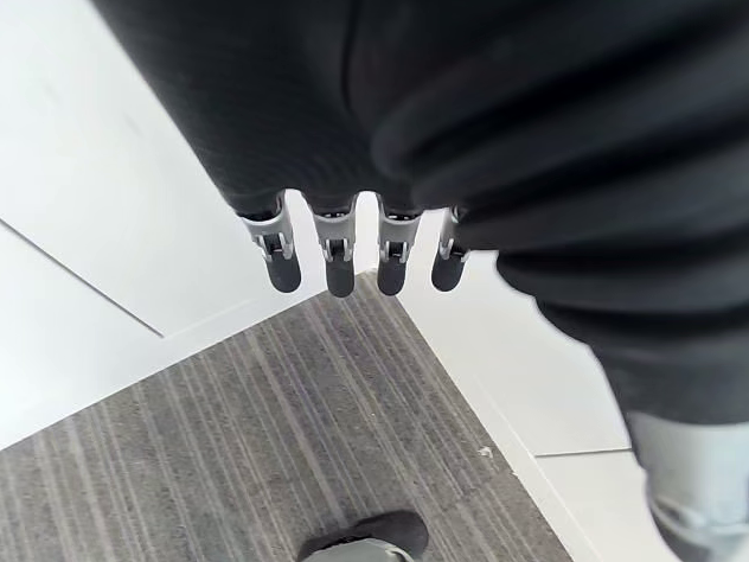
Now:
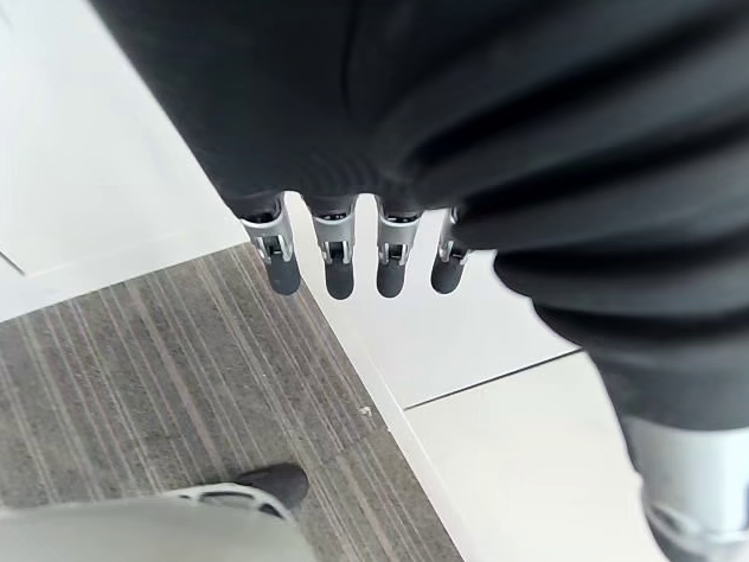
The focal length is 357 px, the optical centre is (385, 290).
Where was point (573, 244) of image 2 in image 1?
on the gripper
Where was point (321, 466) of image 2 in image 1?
[441, 514]
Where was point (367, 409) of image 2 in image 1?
[488, 450]
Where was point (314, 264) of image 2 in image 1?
[414, 297]
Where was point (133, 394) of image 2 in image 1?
[256, 437]
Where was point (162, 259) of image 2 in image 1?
[272, 306]
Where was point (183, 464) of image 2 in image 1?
[303, 508]
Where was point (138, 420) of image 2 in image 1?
[262, 463]
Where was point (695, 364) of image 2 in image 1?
on the gripper
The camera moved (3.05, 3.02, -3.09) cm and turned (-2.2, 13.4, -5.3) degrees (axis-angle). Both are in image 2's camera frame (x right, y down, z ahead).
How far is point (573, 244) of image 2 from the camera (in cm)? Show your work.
Same point in image 1: it moves with the camera, so can't triangulate
Depth by eye ≈ 6.9 cm
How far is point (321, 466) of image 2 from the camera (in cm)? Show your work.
Same point in image 1: (441, 514)
Lens distortion: small
With the camera's turn undone = (441, 514) rotated by (2.2, -13.4, 5.3) degrees = (337, 495)
Shift in y = 495 - 466 = 29 px
Pixels from centre = 495 - 290 = 205 px
Depth = (focal length · move down - pixels from centre · move ahead) / shift = (357 · 3.02 - 205 · (-3.09)) / 29 = (1078.14 - (-633.45)) / 29 = 1711.59 / 29 = 59.0 cm
